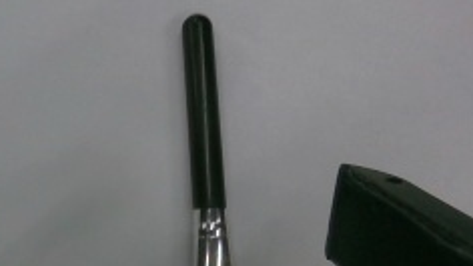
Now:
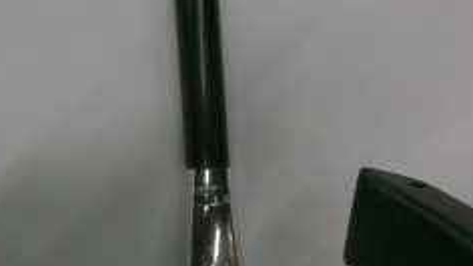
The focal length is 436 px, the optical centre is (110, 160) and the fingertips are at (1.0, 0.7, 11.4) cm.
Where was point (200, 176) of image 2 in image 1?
[203, 215]
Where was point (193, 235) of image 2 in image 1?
[198, 261]
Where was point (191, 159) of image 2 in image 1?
[197, 201]
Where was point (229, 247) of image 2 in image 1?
out of view
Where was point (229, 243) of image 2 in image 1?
out of view
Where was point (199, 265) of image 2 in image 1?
out of view
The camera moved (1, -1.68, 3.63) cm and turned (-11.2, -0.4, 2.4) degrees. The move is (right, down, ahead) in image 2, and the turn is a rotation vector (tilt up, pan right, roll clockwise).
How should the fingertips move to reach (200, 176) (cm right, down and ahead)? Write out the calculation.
Same point in image 1: (203, 215)
Lens distortion: small
Without the rotation = (203, 215) rotated by (11.2, 0.4, -2.4) degrees = (206, 125)
Parallax in y = 125 - 176 = -51 px
Pixels from centre = 125 - 160 = -35 px
Depth = (focal length × move down - pixels from centre × move ahead) / parallax = (436 × (-1.68) - (-35) × 3.63) / (-51) = (-732.48 - (-127.05)) / (-51) = -605.43 / (-51) = 11.9 cm
Right of the camera = (x - centre x) × depth / focal length = (200 - 110) × 11.9 / 436 = 2.5 cm
Down from the camera = (y - centre y) × depth / focal length = (176 - 160) × 11.9 / 436 = 0.4 cm
Offset = (right, down, depth) - fingertips = (2.5, 0.4, 11.9) - (1.0, 0.7, 11.4) = (1.5, -0.3, 0.5) cm
Is that point where the fingertips would close? maybe
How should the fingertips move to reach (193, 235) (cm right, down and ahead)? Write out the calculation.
Same point in image 1: (198, 261)
Lens distortion: small
Without the rotation = (198, 261) rotated by (11.2, 0.4, -2.4) degrees = (201, 170)
Parallax in y = 170 - 235 = -65 px
Pixels from centre = 170 - 160 = 10 px
Depth = (focal length × move down - pixels from centre × move ahead) / parallax = (436 × (-1.68) - 10 × 3.63) / (-65) = (-732.48 - 36.3) / (-65) = -768.78 / (-65) = 11.8 cm
Right of the camera = (x - centre x) × depth / focal length = (193 - 110) × 11.8 / 436 = 2.2 cm
Down from the camera = (y - centre y) × depth / focal length = (235 - 160) × 11.8 / 436 = 2.0 cm
Offset = (right, down, depth) - fingertips = (2.2, 2.0, 11.8) - (1.0, 0.7, 11.4) = (1.2, 1.3, 0.4) cm
Is that point where the fingertips would close? maybe
